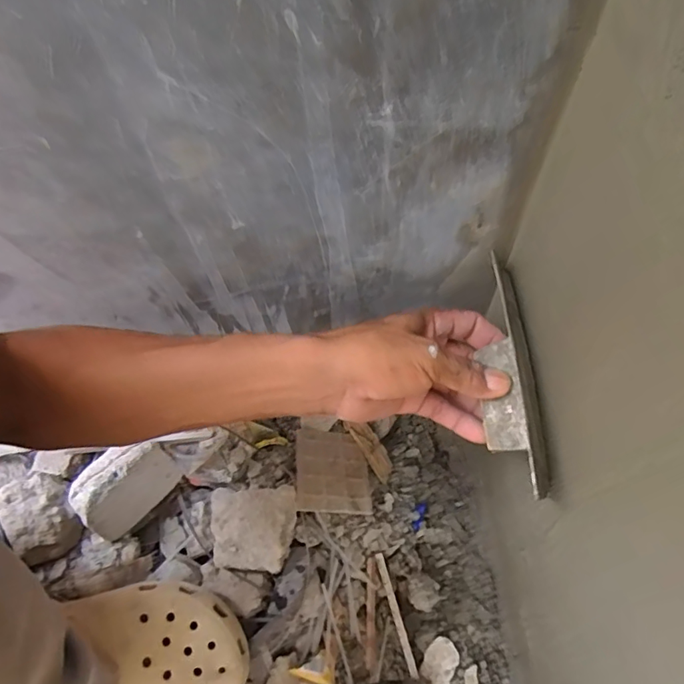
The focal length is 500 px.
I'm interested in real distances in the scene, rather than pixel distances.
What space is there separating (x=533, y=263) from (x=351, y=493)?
1.059 feet

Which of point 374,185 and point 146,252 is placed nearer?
point 374,185

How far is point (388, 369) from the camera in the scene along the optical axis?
0.30 meters

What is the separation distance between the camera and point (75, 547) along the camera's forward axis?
516 millimetres

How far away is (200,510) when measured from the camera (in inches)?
21.86

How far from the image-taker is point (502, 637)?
0.53 meters

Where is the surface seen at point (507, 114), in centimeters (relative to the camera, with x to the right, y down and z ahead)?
(8.8, -12.1, 26.5)

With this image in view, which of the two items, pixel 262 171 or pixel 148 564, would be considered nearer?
pixel 262 171

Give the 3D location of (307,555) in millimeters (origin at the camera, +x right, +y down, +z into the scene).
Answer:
(-36, 227, 525)

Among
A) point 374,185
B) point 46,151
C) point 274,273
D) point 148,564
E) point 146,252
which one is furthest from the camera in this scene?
point 148,564

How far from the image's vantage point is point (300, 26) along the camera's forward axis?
21.3 cm

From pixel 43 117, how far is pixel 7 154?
36 mm

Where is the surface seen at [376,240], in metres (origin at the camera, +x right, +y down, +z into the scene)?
(0.024, -0.071, 0.344)

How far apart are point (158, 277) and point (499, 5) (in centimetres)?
26.6

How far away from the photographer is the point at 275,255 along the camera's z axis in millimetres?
347

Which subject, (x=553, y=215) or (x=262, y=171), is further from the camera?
(x=553, y=215)

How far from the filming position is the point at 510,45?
0.755 ft

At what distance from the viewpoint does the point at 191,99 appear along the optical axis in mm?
239

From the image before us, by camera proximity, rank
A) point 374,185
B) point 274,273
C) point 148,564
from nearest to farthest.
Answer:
point 374,185 < point 274,273 < point 148,564

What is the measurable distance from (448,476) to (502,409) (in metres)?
0.30

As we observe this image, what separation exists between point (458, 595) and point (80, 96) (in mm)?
574

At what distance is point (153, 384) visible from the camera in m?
0.32

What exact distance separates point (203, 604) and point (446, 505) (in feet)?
0.95
